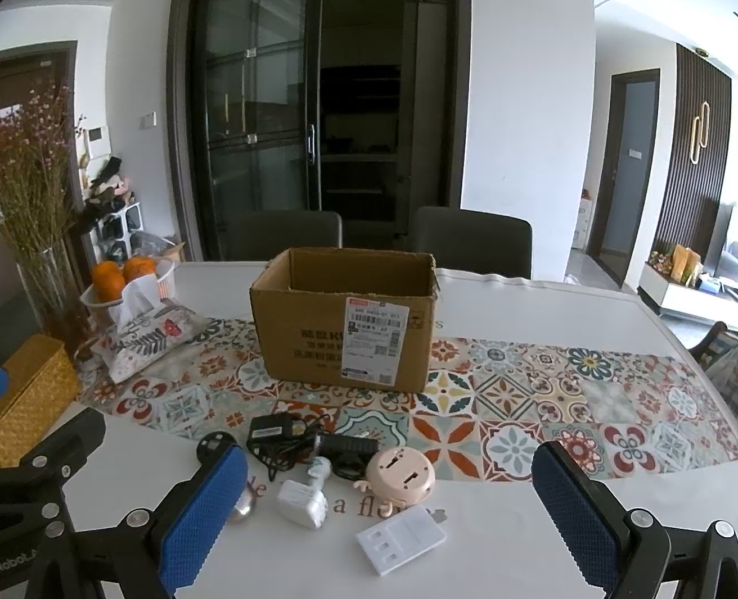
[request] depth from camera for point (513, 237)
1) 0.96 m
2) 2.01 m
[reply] 1
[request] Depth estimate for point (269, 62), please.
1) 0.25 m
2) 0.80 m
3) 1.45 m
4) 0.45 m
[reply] 3
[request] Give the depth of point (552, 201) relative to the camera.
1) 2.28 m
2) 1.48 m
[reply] 2
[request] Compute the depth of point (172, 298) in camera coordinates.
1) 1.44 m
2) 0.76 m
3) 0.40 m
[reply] 2
